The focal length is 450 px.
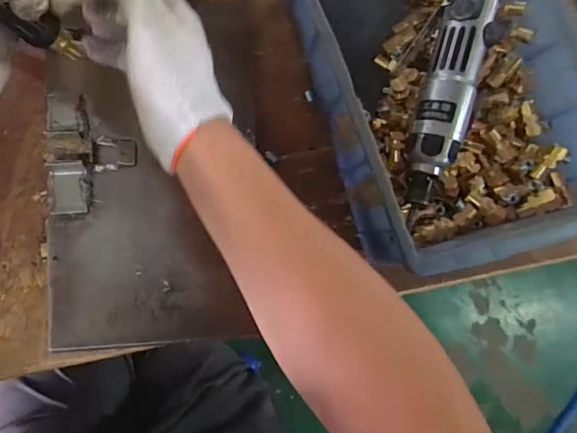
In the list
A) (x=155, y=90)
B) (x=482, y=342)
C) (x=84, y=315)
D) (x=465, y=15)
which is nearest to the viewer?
(x=155, y=90)

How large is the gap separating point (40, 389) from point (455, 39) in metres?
0.489

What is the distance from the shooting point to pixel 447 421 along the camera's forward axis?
0.279 meters

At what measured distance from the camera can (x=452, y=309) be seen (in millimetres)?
1247

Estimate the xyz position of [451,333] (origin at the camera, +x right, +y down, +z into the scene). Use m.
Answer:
(0.398, 0.296, 1.269)

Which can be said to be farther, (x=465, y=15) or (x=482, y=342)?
(x=482, y=342)

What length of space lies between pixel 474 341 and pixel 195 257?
1.081m

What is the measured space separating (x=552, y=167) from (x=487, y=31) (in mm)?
131

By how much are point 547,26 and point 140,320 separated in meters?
0.413

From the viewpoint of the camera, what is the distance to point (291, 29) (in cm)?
42.1

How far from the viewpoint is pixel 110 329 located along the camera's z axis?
1.088 ft

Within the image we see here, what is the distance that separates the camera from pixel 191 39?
0.284m

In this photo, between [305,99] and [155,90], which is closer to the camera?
[155,90]

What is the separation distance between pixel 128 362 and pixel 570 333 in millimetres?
1273

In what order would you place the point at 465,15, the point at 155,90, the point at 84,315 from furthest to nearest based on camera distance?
1. the point at 465,15
2. the point at 84,315
3. the point at 155,90

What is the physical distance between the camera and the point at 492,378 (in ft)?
4.298

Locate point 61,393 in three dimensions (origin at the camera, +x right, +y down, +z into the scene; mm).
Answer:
(-225, 176, 417)

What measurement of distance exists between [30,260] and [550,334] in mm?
1346

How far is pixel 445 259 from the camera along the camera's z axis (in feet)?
1.106

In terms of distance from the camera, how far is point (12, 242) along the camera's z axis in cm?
33.0

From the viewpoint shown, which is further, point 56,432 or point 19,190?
point 56,432

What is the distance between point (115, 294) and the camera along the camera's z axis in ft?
1.098

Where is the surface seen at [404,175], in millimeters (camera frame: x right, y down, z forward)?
(91, -36, 394)
